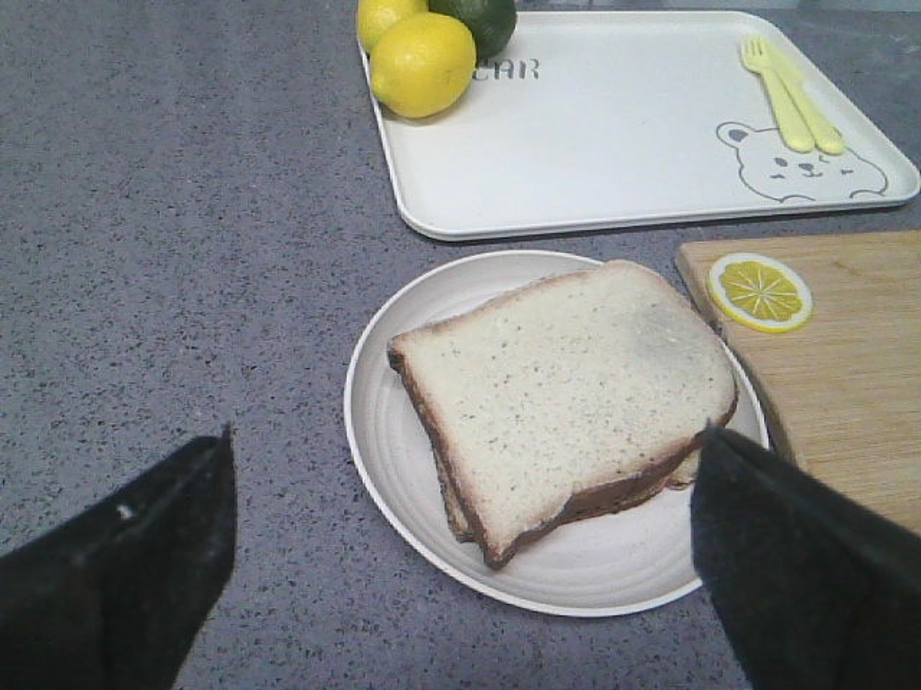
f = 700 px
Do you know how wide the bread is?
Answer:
~14.3 cm
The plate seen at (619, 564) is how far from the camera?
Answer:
~30.6 cm
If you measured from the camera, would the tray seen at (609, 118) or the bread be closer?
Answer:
the bread
